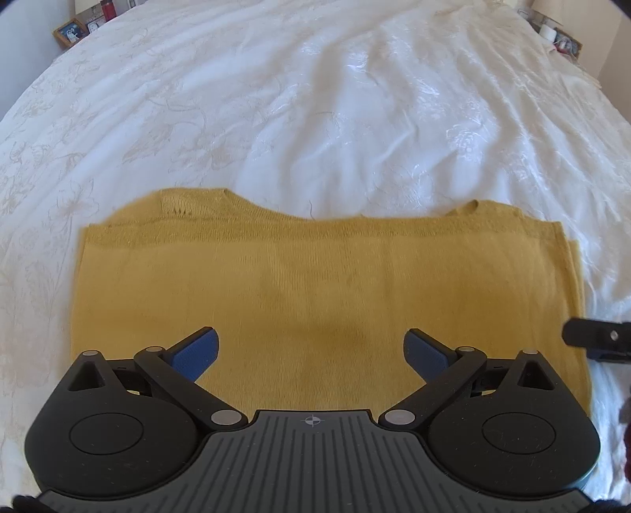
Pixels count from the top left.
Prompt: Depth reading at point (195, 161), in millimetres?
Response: approx. 225 millimeters

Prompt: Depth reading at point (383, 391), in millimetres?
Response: approx. 152 millimeters

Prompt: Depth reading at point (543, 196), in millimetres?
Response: approx. 219 millimeters

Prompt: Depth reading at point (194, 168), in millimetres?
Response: approx. 221 millimeters

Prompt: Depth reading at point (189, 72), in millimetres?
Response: approx. 303 millimeters

